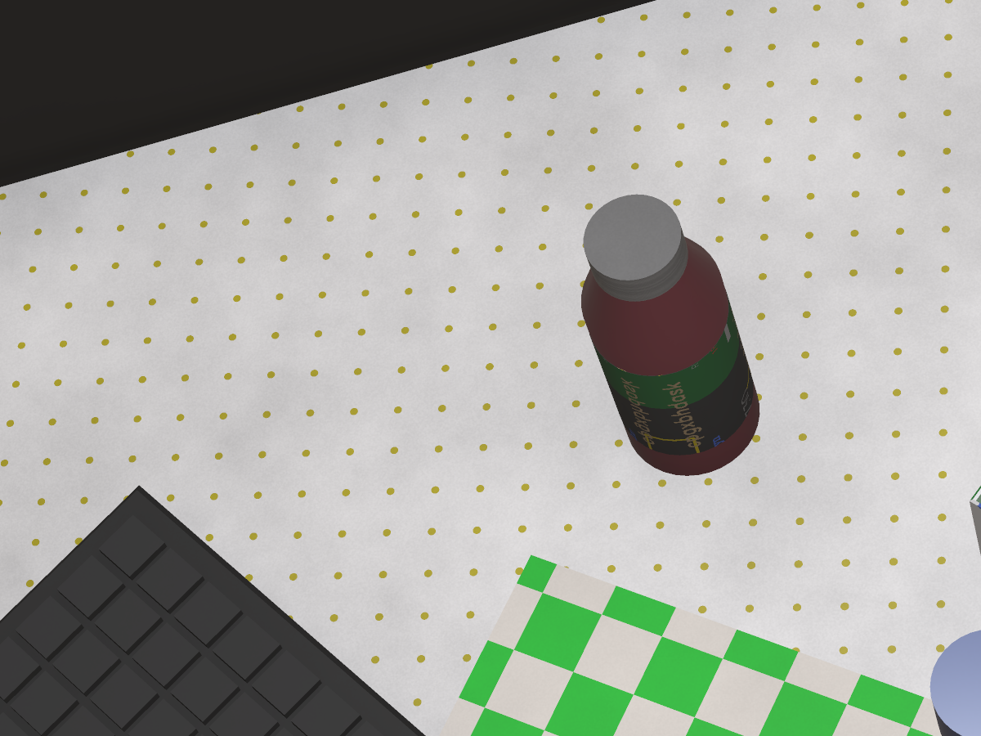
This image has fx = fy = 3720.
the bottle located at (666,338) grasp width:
4.4 cm
